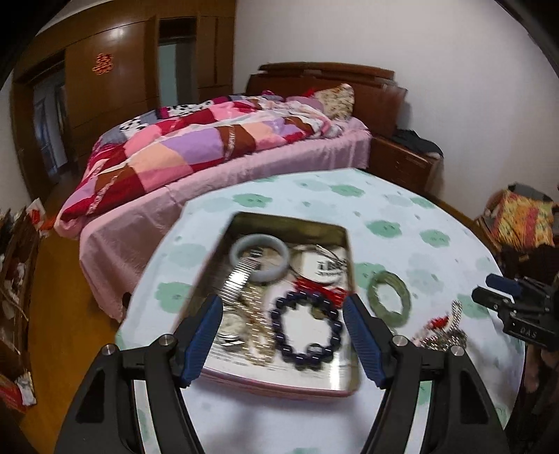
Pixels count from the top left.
1. Is point (374, 200) more in the foreground than the patchwork quilt @ (210, 147)?
A) No
B) Yes
B) Yes
2. Depth ordering question: the pink tin box @ (280, 386) in front of point (357, 73) relative to the camera?
A) Yes
B) No
A) Yes
3. Tell me the distance from the camera to point (422, 132).
A) 84.5 centimeters
B) 224.6 centimeters
C) 366.1 centimeters
D) 137.8 centimeters
D) 137.8 centimeters
4. How far off is point (230, 176) from whoever took this picture?
A) 84.7 centimeters
B) 134.2 centimeters
C) 212.7 centimeters
D) 337.2 centimeters
A) 84.7 centimeters
5. How far from the camera would you say point (428, 216) is?
A) 36.5 centimeters
B) 54.1 centimeters
A) 36.5 centimeters
6. Pick the farther one: point (395, 89) or point (205, 329).
A) point (205, 329)
B) point (395, 89)
B) point (395, 89)
